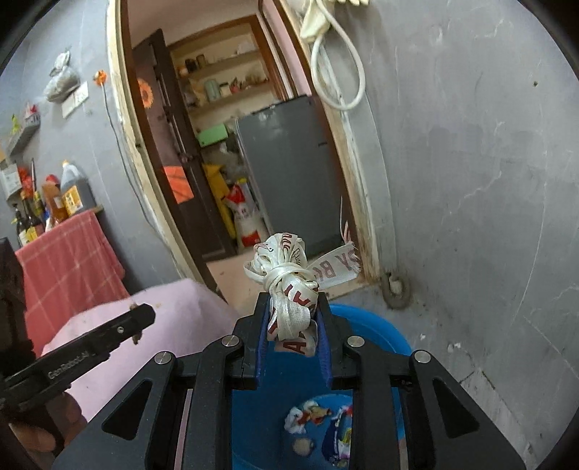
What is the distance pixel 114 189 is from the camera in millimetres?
626

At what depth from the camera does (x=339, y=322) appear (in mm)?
93

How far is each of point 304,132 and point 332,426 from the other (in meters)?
1.140

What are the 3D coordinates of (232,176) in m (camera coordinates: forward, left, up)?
(1.647, 0.428, 0.499)

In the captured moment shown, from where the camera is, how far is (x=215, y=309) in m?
0.363

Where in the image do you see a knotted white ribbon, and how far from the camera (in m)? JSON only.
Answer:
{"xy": [285, 285], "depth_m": 0.117}

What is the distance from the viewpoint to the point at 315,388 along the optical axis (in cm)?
40.4

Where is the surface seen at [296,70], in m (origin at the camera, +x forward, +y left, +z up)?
(1.270, -0.065, 1.239)

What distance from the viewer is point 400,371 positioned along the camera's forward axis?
0.205ft

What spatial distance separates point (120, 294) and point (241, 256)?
1.022 meters

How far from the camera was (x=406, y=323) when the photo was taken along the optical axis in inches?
26.70

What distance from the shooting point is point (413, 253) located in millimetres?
719

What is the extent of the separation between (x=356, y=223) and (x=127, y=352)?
828 millimetres

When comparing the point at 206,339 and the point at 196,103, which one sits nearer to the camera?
the point at 206,339

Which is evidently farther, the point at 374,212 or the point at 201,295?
the point at 374,212

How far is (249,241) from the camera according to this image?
168.9 cm

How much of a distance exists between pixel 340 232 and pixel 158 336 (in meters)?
1.107
